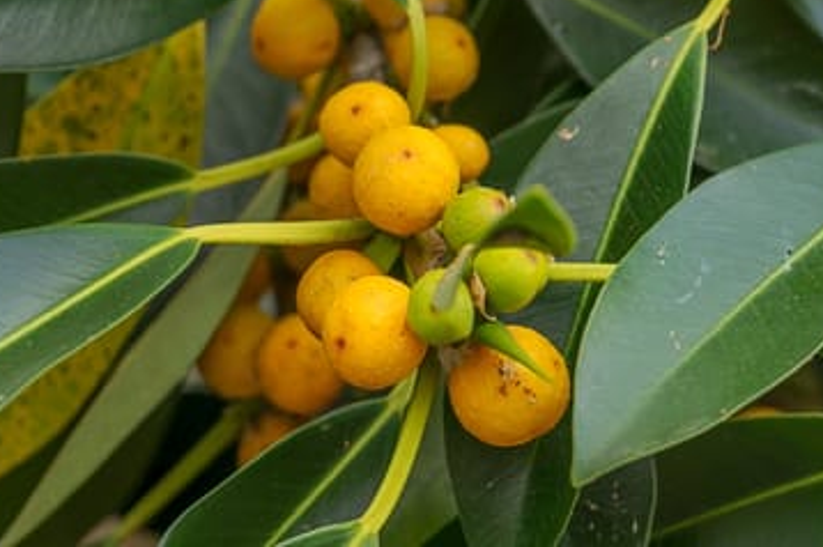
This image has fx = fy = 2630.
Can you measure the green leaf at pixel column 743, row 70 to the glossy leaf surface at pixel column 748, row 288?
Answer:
9.2 cm
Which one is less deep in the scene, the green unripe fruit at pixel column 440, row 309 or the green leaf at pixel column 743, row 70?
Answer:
The green unripe fruit
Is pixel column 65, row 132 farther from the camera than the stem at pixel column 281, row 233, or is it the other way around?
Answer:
Pixel column 65, row 132
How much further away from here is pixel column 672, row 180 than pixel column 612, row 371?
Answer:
5.1 cm
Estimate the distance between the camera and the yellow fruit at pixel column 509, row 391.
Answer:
34.7 cm
